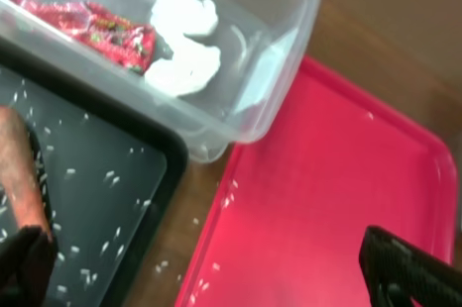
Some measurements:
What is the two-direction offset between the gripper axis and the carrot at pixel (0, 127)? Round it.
left by 0.15 m, down by 0.03 m

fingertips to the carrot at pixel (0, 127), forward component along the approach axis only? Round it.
0.14 m

